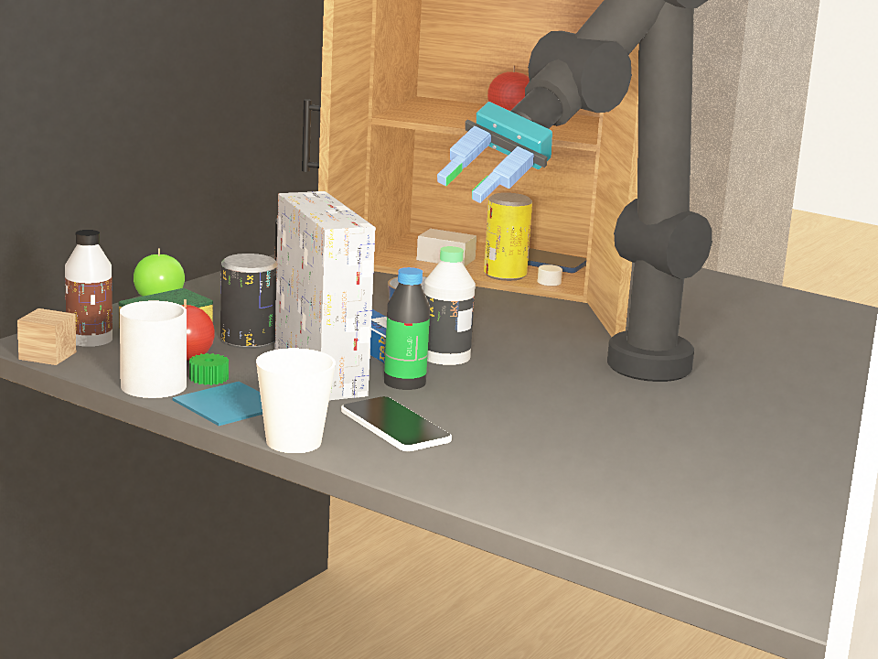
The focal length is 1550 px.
measured depth of the can at pixel 508,236 (metres)	2.3
further back: the block at pixel 47,336 or the cylinder at pixel 550,275	cylinder
pixel 476,249 distance from lens (metres)	2.5
pixel 593,235 distance to camera (metres)	2.2
